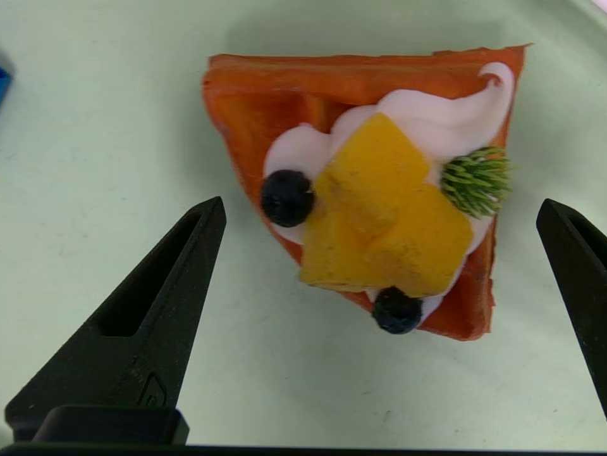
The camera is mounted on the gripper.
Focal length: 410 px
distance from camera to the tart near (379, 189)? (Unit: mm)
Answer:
81 millimetres
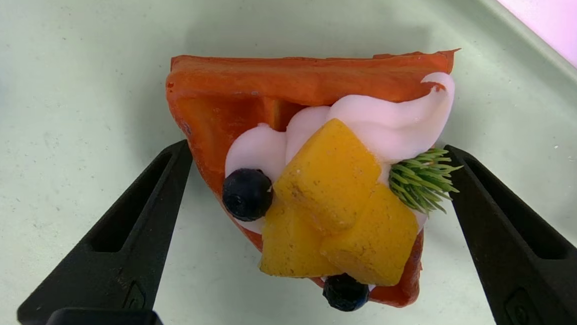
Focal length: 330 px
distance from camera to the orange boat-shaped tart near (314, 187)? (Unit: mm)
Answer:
67 millimetres
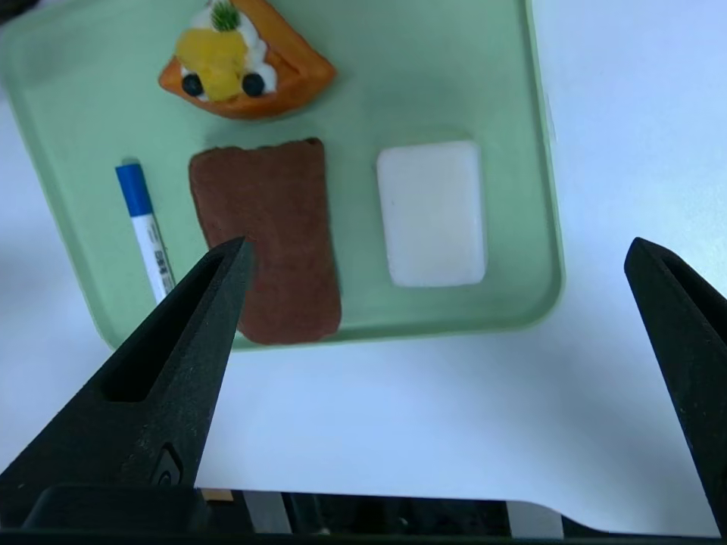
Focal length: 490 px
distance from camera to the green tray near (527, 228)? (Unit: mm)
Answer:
295 millimetres
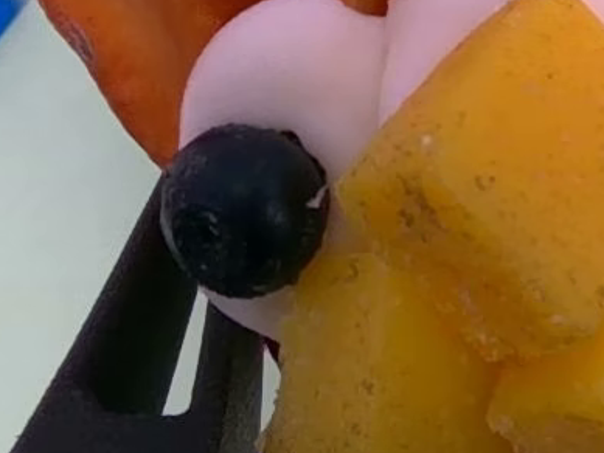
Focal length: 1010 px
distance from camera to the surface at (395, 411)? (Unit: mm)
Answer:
84 millimetres
